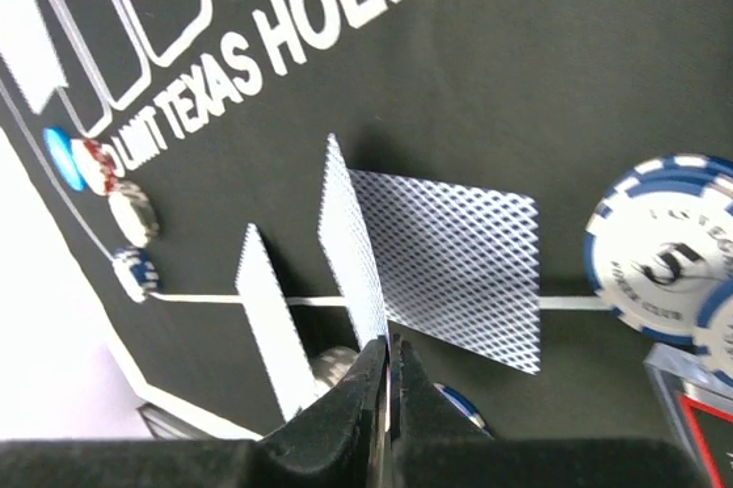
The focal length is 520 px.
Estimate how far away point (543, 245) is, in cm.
14.5
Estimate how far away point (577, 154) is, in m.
0.126
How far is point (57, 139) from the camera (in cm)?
39.5
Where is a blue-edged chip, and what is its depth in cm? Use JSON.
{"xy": [57, 141], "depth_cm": 39.5}
